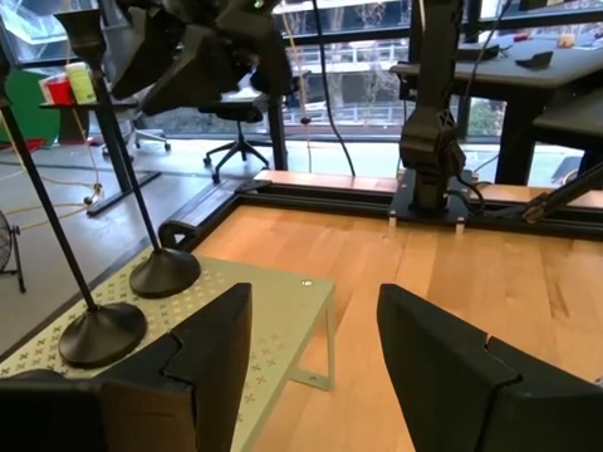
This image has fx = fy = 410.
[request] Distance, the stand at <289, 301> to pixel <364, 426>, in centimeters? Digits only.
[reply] 15.3
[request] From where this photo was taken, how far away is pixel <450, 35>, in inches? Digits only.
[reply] 22.5
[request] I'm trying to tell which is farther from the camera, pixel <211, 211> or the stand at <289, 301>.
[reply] pixel <211, 211>
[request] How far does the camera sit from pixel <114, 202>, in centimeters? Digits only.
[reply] 300.1
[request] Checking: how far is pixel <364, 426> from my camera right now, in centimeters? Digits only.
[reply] 39.3
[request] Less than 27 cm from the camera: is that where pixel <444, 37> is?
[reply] nope
